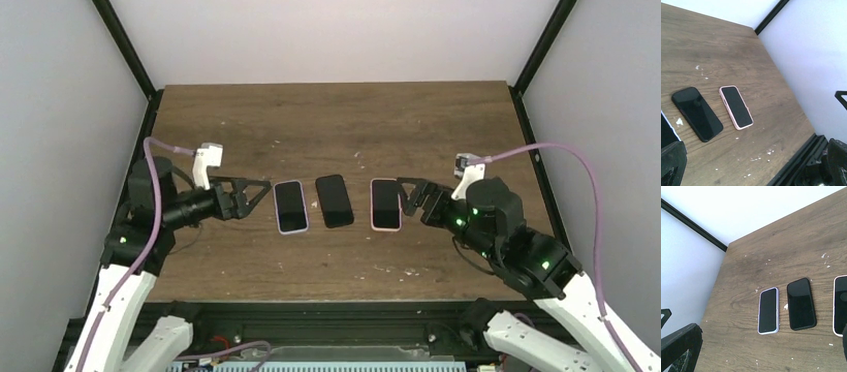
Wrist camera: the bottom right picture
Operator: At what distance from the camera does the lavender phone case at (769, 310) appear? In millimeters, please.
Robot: 495 mm
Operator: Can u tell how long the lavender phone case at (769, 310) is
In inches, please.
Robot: 6.0 in
